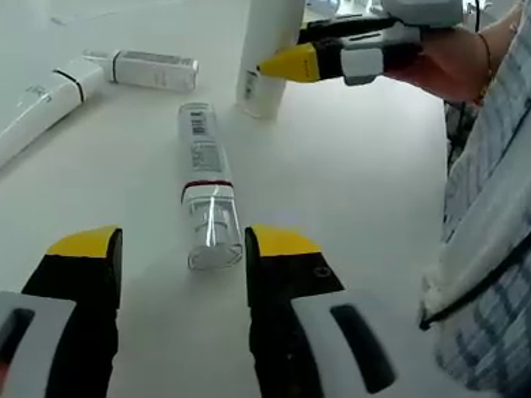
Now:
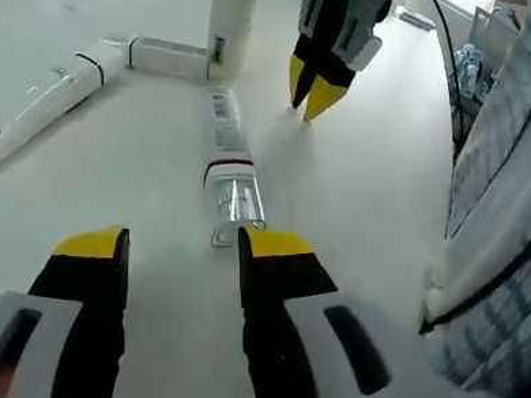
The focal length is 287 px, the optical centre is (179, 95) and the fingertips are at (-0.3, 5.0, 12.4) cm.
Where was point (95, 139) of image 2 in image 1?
[75, 158]
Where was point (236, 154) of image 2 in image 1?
[213, 175]
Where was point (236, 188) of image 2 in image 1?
[213, 212]
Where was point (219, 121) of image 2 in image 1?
[197, 140]
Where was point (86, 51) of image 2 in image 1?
[65, 68]
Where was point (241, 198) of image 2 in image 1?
[218, 222]
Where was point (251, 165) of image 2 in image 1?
[229, 186]
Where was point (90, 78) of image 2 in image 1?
[69, 96]
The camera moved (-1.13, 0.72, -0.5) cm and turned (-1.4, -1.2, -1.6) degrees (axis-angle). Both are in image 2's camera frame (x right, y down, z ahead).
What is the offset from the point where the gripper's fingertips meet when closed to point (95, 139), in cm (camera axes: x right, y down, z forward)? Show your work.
Same point in image 1: (75, 158)
Lens distortion: too large to triangulate
Depth by eye ≈ 20.2 cm
Right of the camera ≈ -6.1 cm
Down from the camera ≈ 3.2 cm
From the fingertips = (right, down, depth) − fingertips = (-6.1, 3.2, 20.2) − (-0.3, 5.0, 12.4) = (-5.8, -1.8, 7.8) cm
Would closing now pinch that exact spot? no
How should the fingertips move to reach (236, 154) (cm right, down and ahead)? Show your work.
Same point in image 1: (213, 175)
Lens distortion: small
Corrected for the turn = (213, 175) rotated by (1.4, 1.2, 1.6) degrees = (217, 169)
Disparity in x = 217 − 236 = -19 px
Pixels from centre = 217 − 179 = 38 px
Depth = (focal length × move right − pixels from centre × move ahead) ÷ disparity = (287 × (-1.13) − 38 × (-0.5)) ÷ (-19) = (-324.31 − (-19)) ÷ (-19) = -305.31 ÷ (-19) = 16.1 cm
Right of the camera = (x − centre x) × depth ÷ focal length = (236 − 179) × 16.1 ÷ 287 = 3.2 cm
Down from the camera = (y − centre y) × depth ÷ focal length = (154 − 95) × 16.1 ÷ 287 = 3.3 cm
From the fingertips = (right, down, depth) − fingertips = (3.2, 3.3, 16.1) − (-0.3, 5.0, 12.4) = (3.5, -1.7, 3.7) cm
Would closing now pinch that exact spot? no
